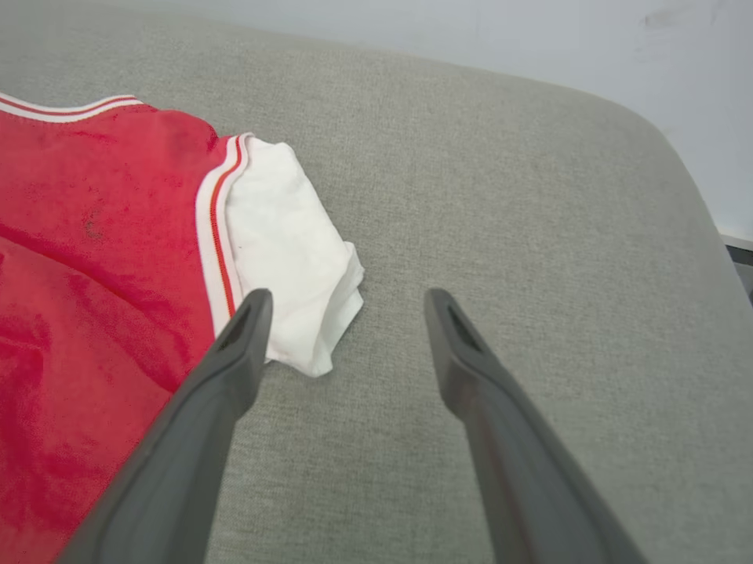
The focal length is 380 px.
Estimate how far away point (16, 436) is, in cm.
14.2
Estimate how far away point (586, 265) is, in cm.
24.0
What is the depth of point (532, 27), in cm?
46.1
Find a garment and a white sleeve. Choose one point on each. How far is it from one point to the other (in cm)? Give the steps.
Garment: at (67, 233), depth ~ 19.9 cm
White sleeve: at (293, 259), depth ~ 19.3 cm
Offset across the image ~ 12.2 cm
Depth offset = 19.9 - 19.3 = 0.6 cm
Distance = sqrt(offset across the image**2 + depth offset**2) = sqrt(12.2**2 + 0.6**2) = 12.2 cm
